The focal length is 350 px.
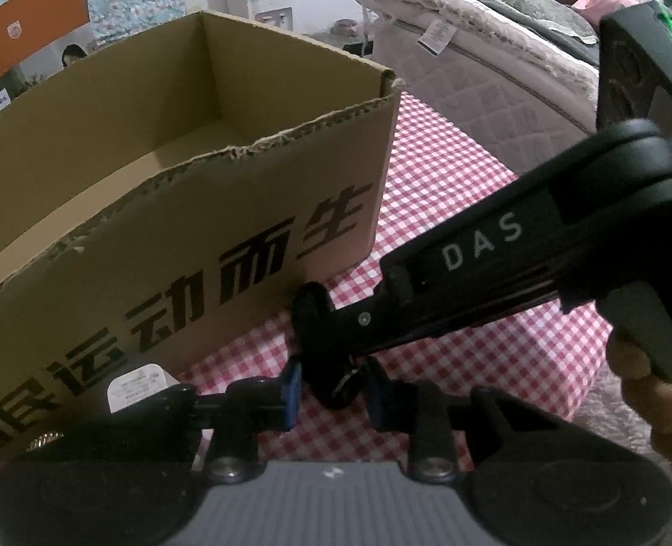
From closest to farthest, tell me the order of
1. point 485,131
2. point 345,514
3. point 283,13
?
point 345,514 < point 485,131 < point 283,13

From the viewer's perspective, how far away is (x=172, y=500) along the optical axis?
0.151 feet

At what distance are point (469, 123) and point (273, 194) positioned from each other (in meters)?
0.585

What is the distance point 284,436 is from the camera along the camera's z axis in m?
0.152

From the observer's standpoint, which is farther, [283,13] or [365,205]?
[283,13]

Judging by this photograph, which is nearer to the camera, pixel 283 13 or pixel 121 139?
pixel 121 139

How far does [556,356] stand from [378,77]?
175mm

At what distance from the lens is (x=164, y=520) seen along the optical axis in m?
0.041

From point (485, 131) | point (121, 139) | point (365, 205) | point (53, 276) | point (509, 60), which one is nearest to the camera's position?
point (53, 276)

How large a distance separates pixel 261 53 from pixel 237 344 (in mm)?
176

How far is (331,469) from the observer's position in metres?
0.060

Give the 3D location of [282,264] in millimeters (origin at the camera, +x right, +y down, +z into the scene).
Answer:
(-23, -4, 153)

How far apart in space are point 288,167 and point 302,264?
0.060 metres

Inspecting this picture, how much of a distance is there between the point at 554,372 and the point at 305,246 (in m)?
0.154

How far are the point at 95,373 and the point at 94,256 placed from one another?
0.217 feet

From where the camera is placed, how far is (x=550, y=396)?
0.522 feet

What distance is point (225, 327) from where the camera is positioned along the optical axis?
0.163m

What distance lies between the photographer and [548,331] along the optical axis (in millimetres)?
182

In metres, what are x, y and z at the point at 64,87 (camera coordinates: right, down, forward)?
(-0.212, -0.148, 0.185)

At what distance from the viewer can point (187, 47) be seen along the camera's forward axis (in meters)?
0.232

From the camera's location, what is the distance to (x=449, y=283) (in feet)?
0.303

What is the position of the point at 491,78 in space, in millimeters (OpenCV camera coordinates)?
(254, -320, 474)

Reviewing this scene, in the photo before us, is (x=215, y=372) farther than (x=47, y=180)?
No
